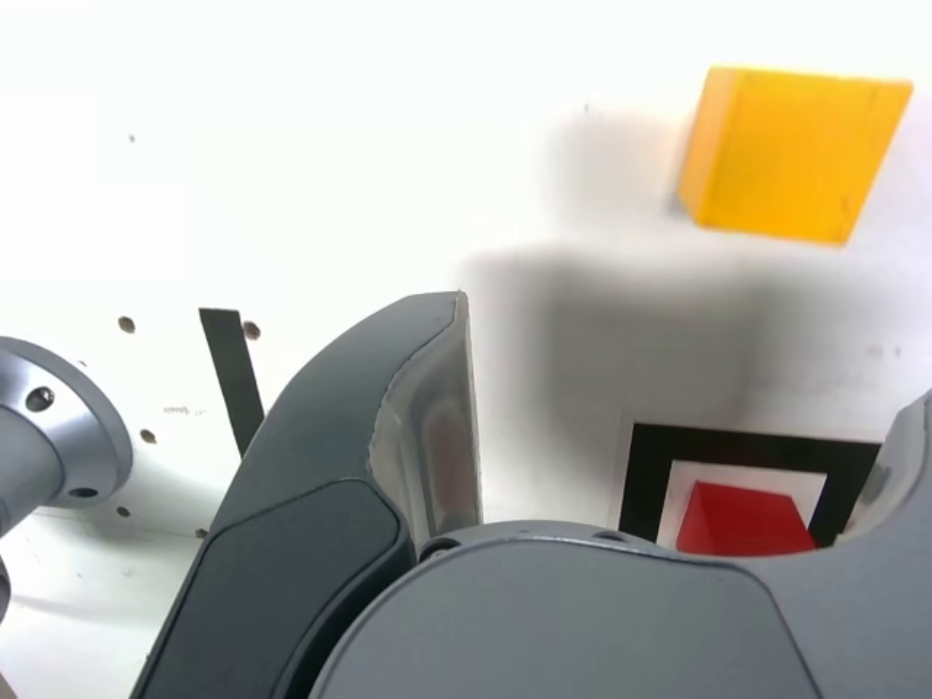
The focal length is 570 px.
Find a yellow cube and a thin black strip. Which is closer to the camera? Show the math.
Yellow cube: at (788, 146), depth ≈ 14.4 cm
Thin black strip: at (222, 324), depth ≈ 25.3 cm
Depths: 14.4 < 25.3
Closer: yellow cube
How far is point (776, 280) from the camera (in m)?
0.20
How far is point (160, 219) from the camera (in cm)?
23.4
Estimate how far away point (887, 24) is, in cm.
15.9
